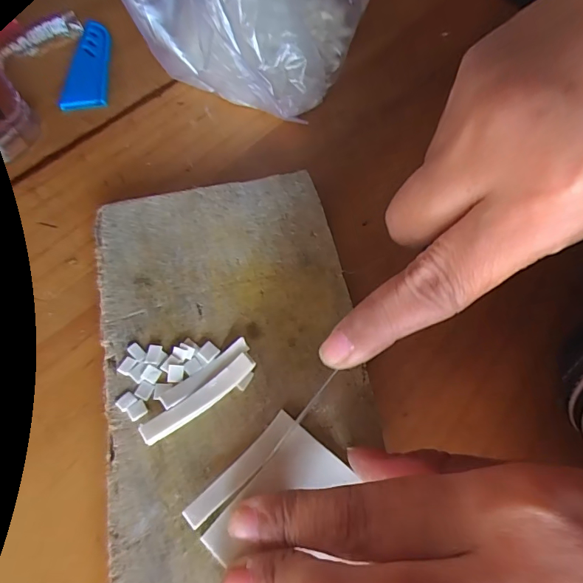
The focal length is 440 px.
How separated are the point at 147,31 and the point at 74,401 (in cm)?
19.3

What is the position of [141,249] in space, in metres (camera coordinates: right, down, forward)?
(-0.067, -0.019, 0.198)

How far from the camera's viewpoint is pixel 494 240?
120 mm

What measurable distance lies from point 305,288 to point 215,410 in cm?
6.3

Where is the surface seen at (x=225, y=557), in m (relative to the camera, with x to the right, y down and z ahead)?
(-0.021, 0.084, 0.139)

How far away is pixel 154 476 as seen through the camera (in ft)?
0.500

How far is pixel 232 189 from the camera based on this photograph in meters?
0.215

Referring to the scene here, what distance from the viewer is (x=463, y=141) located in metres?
0.122

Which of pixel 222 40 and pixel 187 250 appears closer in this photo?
pixel 187 250

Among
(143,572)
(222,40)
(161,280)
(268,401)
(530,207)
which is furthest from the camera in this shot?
(222,40)

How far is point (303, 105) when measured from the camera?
0.840 feet

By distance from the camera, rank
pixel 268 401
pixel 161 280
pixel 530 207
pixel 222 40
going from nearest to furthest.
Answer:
pixel 530 207
pixel 268 401
pixel 161 280
pixel 222 40

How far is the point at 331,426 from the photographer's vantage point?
0.163m

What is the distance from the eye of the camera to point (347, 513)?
11.9cm

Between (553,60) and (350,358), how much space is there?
0.098m

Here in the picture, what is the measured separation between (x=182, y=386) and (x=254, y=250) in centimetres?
6.8

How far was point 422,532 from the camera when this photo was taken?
109 millimetres

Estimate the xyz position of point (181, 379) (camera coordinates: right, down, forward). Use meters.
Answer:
(-0.042, 0.034, 0.169)

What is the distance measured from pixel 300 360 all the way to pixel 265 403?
22 mm

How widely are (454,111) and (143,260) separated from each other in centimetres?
13.7

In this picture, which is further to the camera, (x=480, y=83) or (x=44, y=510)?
(x=44, y=510)

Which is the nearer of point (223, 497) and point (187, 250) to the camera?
point (223, 497)

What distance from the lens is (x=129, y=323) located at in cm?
18.0
